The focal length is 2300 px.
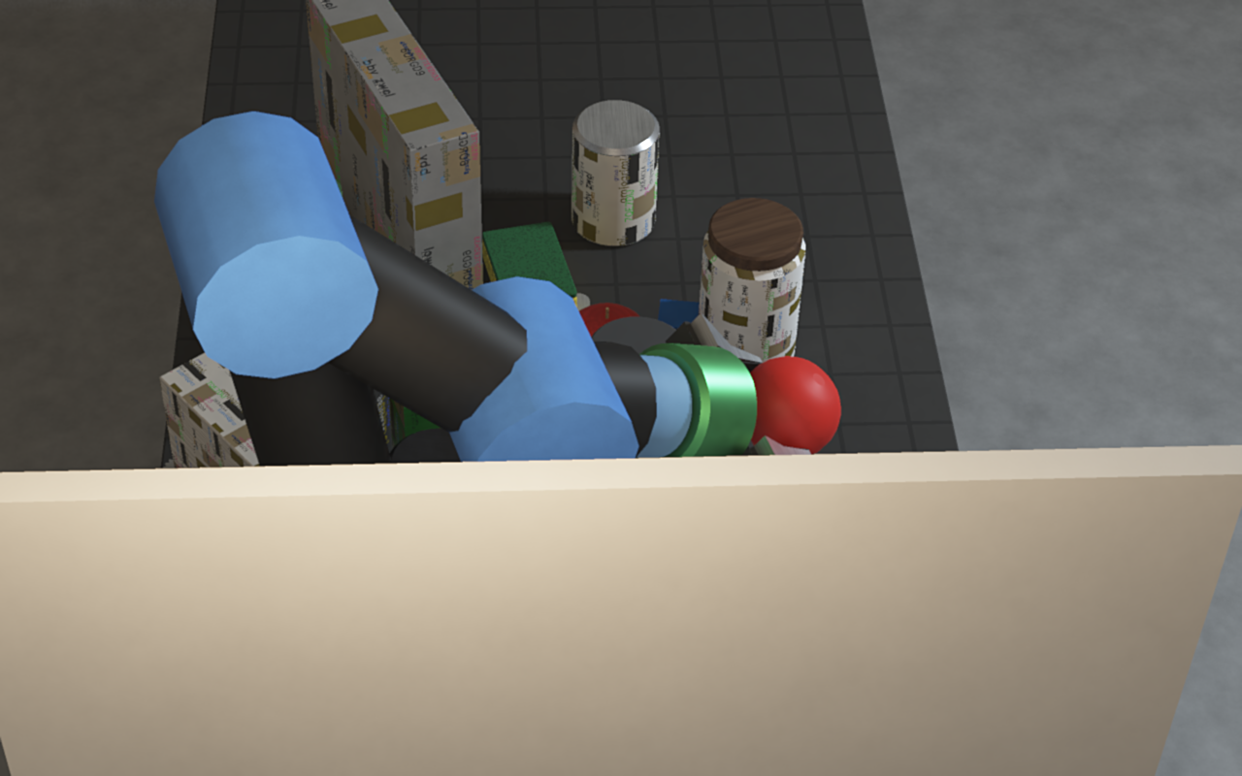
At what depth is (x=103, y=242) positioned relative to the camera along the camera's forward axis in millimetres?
2983

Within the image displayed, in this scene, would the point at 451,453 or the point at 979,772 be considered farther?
the point at 451,453

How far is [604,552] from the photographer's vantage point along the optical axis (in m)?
1.18

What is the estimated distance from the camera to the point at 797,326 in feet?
6.20

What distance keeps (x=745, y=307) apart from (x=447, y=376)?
577 millimetres

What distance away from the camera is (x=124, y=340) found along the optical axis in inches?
112.46

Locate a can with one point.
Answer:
[614, 173]

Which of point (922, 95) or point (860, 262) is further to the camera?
point (922, 95)

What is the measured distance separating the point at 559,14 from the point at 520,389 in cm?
102.7

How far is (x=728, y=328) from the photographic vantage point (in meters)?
1.85

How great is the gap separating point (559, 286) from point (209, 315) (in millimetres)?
739

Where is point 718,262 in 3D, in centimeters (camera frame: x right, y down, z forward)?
(7.7, -9.9, 181.7)

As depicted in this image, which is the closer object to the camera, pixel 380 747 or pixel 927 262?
pixel 380 747

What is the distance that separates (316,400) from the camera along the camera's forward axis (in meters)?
1.31

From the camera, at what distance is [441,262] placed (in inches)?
69.90

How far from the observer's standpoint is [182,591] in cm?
118.6

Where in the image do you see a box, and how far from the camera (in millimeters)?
(396, 135), 1706 millimeters

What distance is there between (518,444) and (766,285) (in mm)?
557

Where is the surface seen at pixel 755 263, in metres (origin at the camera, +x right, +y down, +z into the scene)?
(0.105, -0.097, 1.799)
